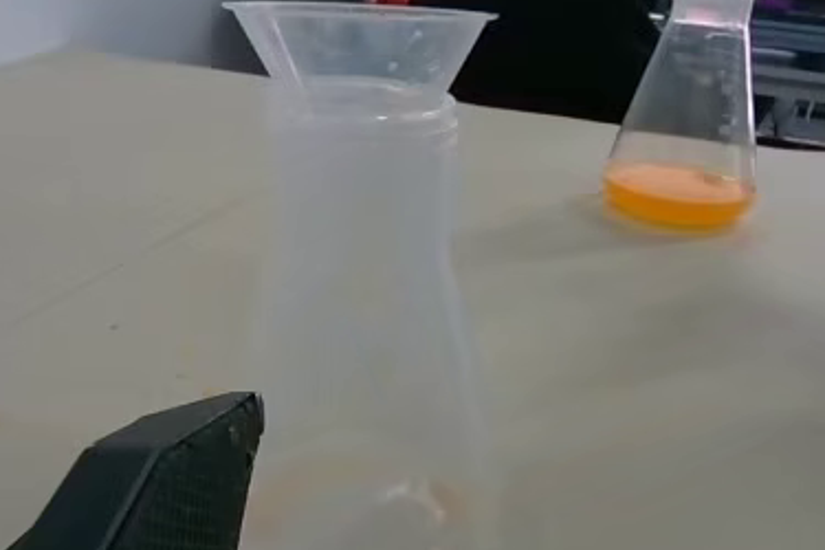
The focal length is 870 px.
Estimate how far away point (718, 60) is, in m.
0.46
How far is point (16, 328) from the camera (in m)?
0.35
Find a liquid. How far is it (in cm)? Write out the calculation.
Location: (665, 194)
Edges: (605, 187), (751, 205)
Span in pixels = √((751 - 605)² + (205 - 187)²) = 147 px
Actual span ≈ 9.0 cm
Distance = focal length × actual span / span in pixels = 870 × 9.0 / 147 = 53.3 cm
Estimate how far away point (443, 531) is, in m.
0.26
